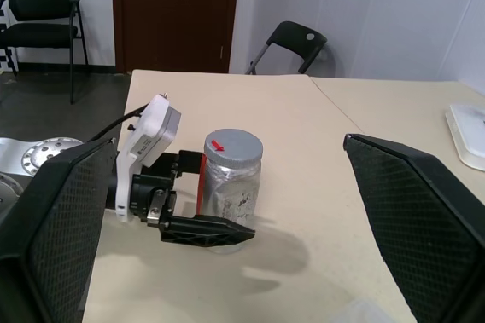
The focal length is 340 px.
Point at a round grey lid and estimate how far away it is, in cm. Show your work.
Pixel: (235, 148)
Opposite edges: (204, 148), (262, 148)
Size in pixels = 262 - 204 = 58 px
True size ~ 4.9 cm
Distance from the camera = focal length * true size / size in pixels = 340 * 4.9 / 58 = 28.7 cm
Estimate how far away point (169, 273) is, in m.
0.292
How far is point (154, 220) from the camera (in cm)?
25.6
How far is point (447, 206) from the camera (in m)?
0.062
